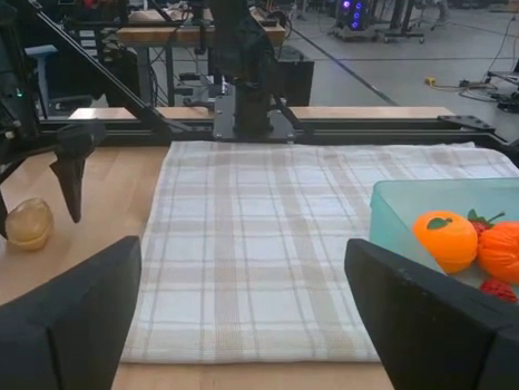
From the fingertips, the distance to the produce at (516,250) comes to 12.1 inches.
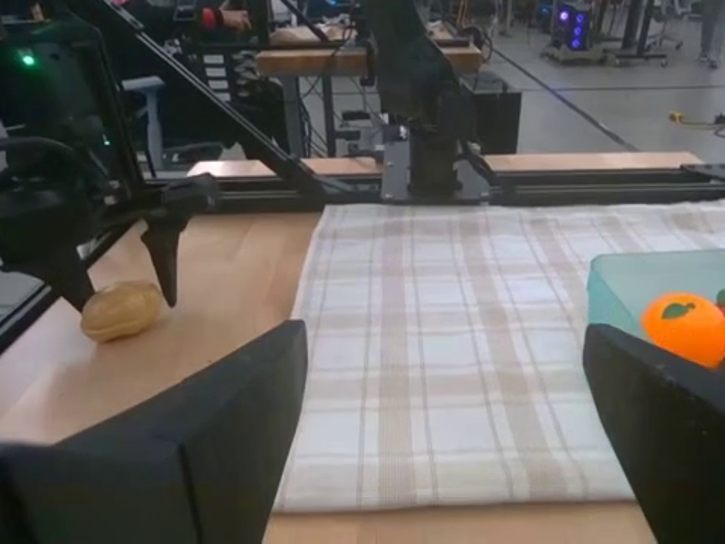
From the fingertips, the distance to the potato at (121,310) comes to 14.0 inches.
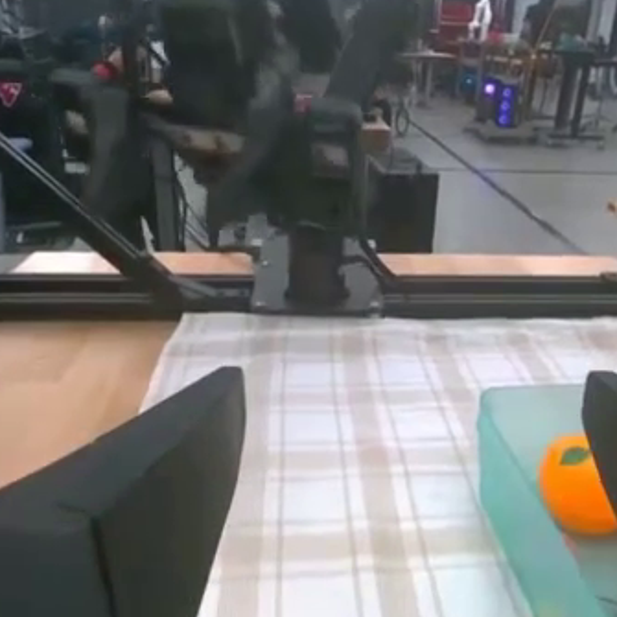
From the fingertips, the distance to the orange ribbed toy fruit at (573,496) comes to 10.0 inches.
